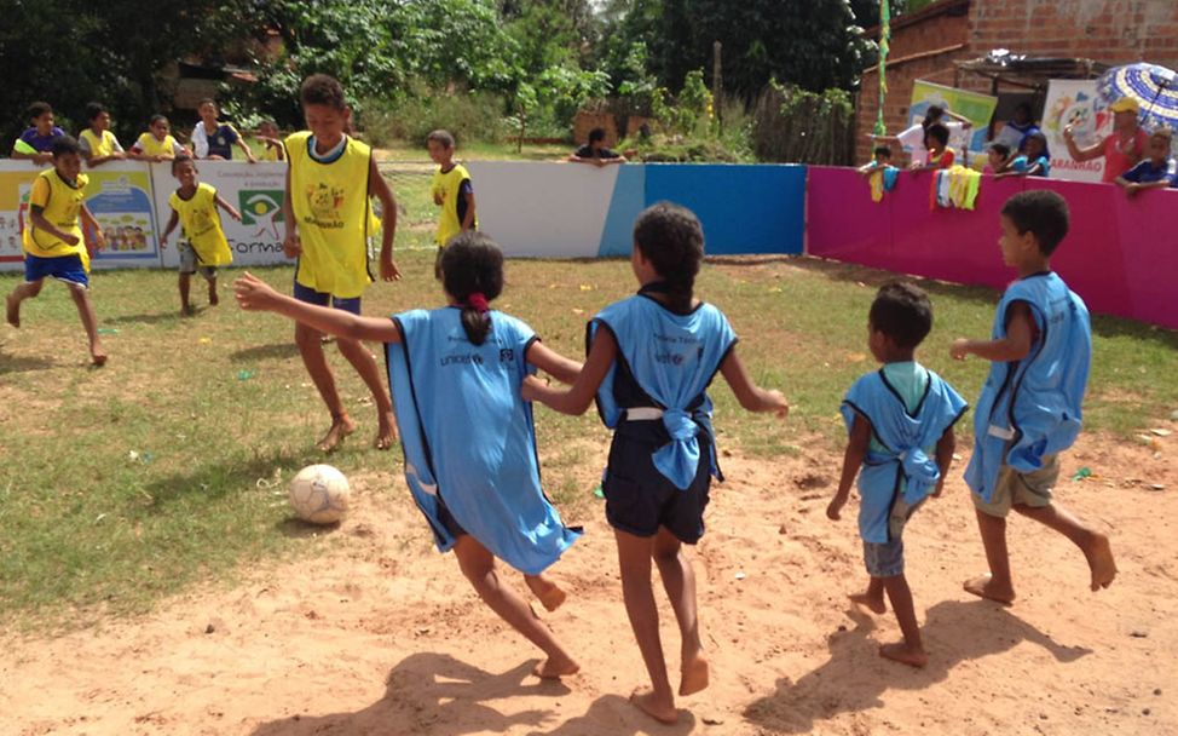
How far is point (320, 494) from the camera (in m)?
5.05
